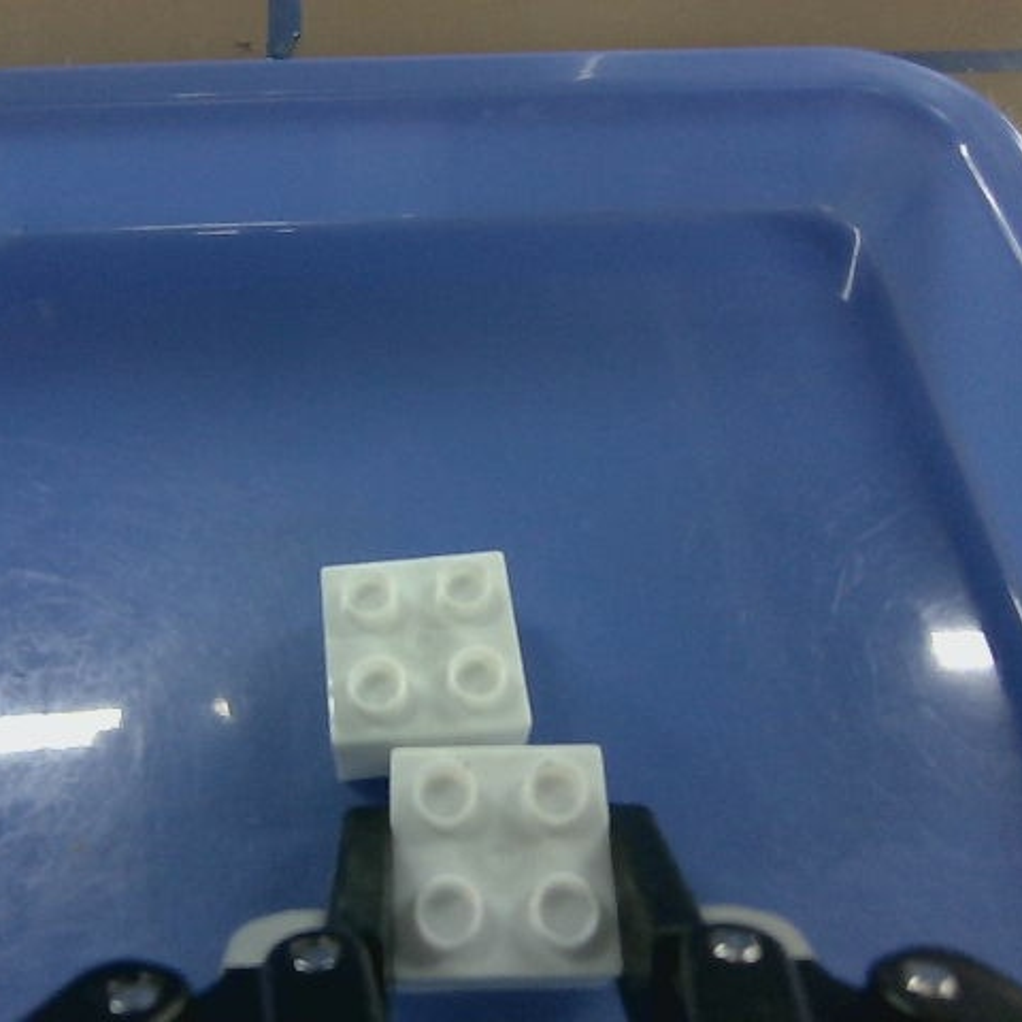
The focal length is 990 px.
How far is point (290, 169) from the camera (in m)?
0.23
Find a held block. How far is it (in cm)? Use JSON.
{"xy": [503, 863], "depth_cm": 13.9}
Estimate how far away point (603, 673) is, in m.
0.18
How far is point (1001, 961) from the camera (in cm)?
15.7
